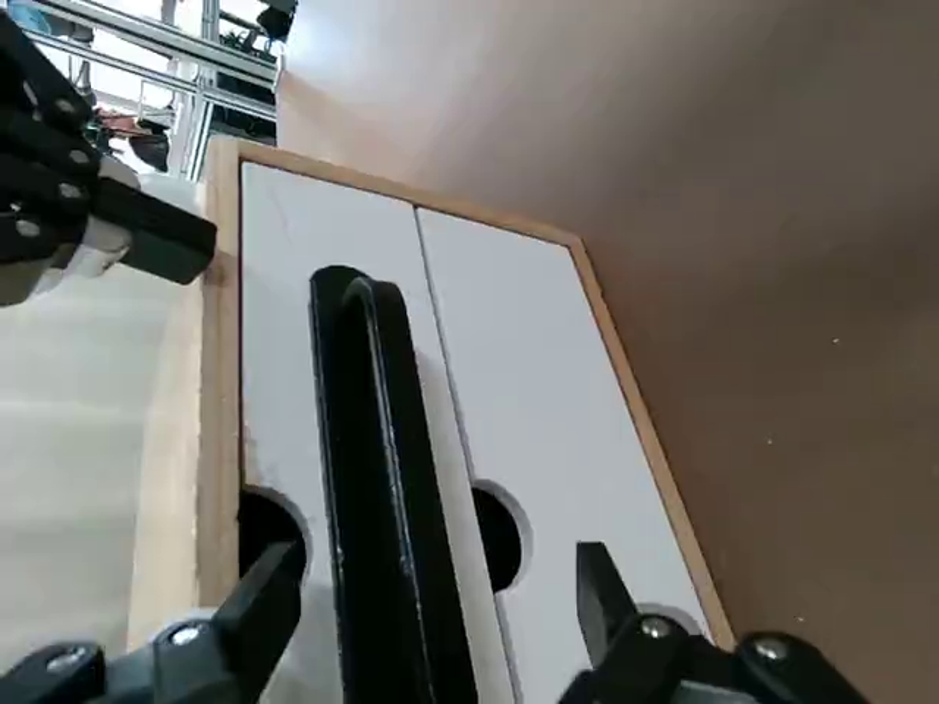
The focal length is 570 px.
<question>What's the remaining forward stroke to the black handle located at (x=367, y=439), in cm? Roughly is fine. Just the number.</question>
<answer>3</answer>
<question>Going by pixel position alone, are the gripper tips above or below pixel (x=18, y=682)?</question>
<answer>Above</answer>
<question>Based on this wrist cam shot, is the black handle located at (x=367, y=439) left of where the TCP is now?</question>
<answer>Yes</answer>
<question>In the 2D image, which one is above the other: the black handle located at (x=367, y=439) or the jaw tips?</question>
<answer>The black handle located at (x=367, y=439)</answer>
